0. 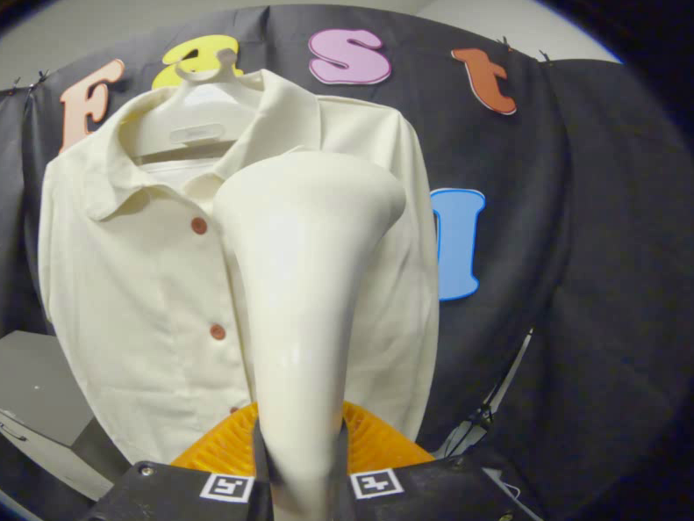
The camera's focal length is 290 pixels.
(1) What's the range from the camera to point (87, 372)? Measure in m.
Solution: Roughly 0.194 meters from the viewpoint.
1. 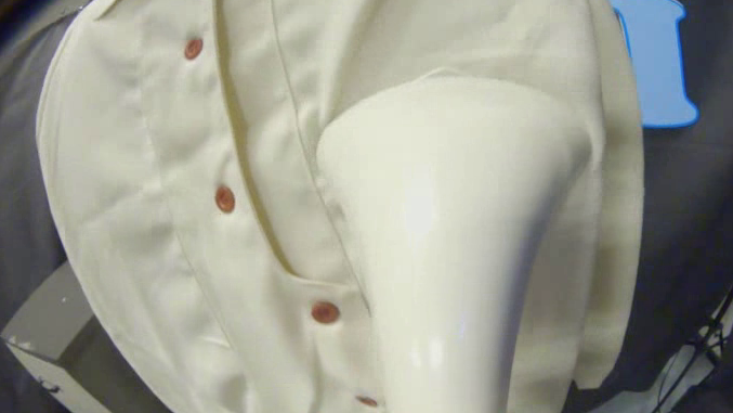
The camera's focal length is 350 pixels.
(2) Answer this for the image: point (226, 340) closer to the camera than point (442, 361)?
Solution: nope
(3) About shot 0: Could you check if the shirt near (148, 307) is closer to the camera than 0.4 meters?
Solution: yep
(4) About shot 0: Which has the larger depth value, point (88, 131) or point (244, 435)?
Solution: Point (88, 131), it's more distant.
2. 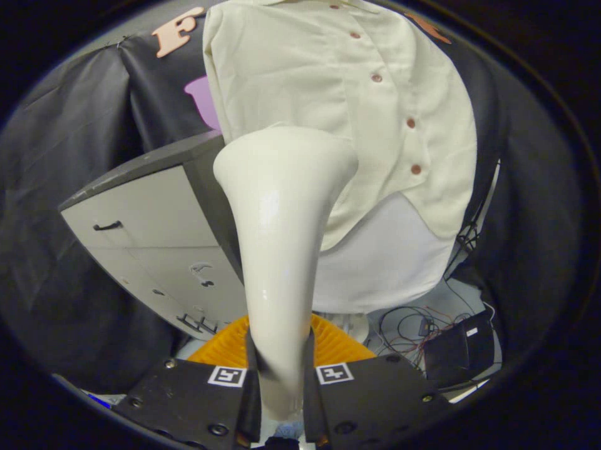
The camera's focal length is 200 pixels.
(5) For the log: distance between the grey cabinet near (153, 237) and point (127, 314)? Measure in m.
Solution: Estimated: 0.730 meters.
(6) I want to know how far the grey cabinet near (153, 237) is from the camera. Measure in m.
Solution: The grey cabinet near (153, 237) sits about 0.284 meters away.
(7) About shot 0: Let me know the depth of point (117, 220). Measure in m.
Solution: 0.186 meters or so.
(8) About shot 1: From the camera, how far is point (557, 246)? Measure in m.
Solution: The depth is 0.155 meters.
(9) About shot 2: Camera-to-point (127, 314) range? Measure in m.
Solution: Its depth is about 0.577 meters.
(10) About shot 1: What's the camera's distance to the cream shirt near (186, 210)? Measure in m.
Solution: Depth: 0.186 meters.
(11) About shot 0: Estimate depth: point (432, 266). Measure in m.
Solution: Depth: 0.269 meters.
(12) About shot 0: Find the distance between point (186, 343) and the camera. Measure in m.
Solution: It's 0.210 meters away.
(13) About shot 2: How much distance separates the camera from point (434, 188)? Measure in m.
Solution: It's roughly 0.267 meters from the lens.
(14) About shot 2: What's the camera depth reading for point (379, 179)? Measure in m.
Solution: The depth is 0.260 meters.
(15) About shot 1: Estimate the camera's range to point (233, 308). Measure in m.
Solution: That's 0.199 meters.
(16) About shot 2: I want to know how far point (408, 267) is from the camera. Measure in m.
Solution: Approximately 0.346 meters.
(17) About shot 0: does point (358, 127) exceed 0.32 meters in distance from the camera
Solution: nope
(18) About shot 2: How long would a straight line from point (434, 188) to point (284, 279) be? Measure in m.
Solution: 0.293 meters
